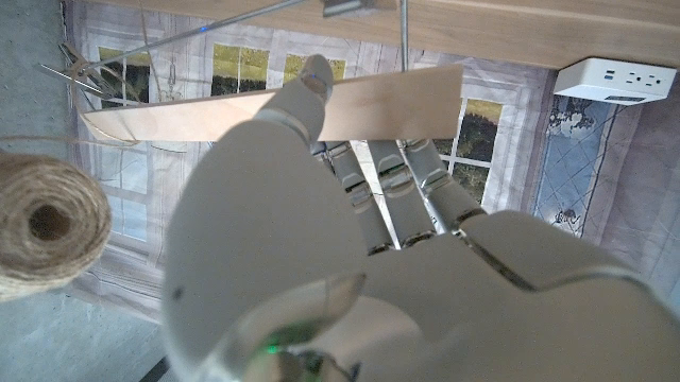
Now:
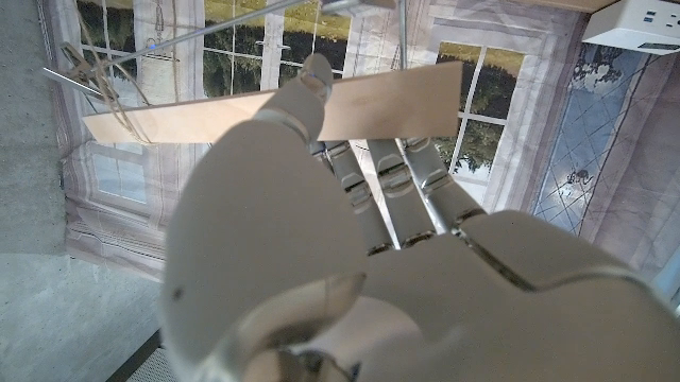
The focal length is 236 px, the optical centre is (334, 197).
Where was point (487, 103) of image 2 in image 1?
[471, 147]
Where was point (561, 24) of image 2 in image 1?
[533, 79]
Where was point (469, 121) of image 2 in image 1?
[456, 164]
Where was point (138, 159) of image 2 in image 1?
[142, 199]
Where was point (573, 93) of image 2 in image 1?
[551, 138]
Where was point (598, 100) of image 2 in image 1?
[576, 144]
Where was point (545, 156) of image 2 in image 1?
[531, 196]
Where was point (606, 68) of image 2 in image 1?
[579, 116]
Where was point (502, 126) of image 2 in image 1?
[487, 169]
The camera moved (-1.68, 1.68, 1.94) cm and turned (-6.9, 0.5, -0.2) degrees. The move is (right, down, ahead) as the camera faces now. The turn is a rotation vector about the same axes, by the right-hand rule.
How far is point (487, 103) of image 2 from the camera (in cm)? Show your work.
In image 1: (471, 147)
Lens distortion: small, but non-square pixels can throw off triangulation
Estimated depth ≈ 49.8 cm
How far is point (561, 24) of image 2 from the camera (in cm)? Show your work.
In image 1: (533, 79)
Lens distortion: small, but non-square pixels can throw off triangulation
Estimated depth ≈ 45.9 cm
